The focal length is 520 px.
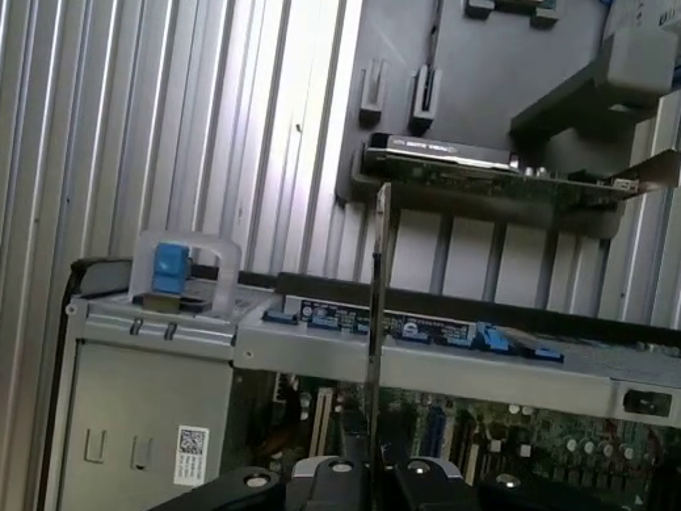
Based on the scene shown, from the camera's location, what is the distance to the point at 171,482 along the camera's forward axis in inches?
8.29

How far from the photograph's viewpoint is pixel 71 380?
0.207 meters

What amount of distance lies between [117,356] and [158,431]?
36 millimetres

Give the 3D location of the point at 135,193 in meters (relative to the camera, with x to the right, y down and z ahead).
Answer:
(-0.148, -0.044, 0.370)

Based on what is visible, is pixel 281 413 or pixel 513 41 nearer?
pixel 281 413

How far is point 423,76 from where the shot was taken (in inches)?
13.97

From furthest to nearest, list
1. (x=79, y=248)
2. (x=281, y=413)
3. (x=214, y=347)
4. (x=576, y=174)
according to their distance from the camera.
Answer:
(x=79, y=248) → (x=281, y=413) → (x=576, y=174) → (x=214, y=347)

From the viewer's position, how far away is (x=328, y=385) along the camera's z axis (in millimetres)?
358

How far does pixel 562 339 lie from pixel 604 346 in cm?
2.6

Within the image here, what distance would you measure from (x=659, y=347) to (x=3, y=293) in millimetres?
469

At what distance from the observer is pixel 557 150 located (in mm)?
377

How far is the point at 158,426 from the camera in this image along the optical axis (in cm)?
21.0

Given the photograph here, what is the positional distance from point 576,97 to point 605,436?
23.6cm

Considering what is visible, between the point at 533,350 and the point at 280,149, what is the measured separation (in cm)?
22.6

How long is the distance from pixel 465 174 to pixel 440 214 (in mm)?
70

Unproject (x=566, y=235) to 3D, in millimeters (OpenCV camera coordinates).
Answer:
(165, -14, 383)

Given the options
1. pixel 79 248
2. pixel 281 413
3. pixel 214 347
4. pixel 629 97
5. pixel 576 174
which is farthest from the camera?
pixel 79 248

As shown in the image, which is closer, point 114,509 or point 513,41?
point 114,509

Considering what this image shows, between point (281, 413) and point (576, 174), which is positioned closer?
point (576, 174)

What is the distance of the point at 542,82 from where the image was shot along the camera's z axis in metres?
0.376

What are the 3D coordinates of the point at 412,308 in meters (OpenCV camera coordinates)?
(0.051, 0.037, 0.365)

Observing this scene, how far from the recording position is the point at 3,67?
1.215ft

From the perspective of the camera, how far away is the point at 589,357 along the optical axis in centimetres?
27.4
